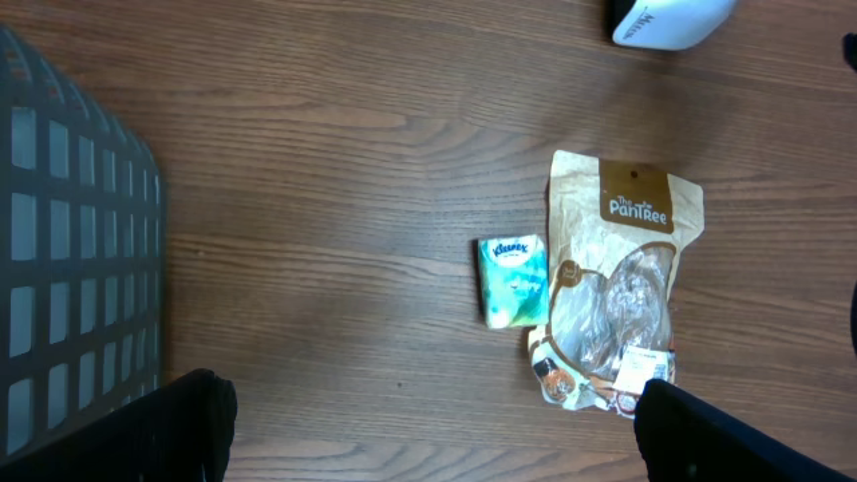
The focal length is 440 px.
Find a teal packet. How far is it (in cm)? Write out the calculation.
Position in the image: (513, 256)
Edges: (510, 238), (519, 326)
Size in the image = sqrt((519 - 510)^2 + (326 - 238)^2) = 88 px
Physical size ≈ 7.3 cm
Distance from the camera = focal length * physical size / size in the image = 440 * 7.3 / 88 = 36.5 cm
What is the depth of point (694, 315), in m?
0.42
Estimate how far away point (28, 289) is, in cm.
17.3
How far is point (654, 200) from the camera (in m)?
0.39
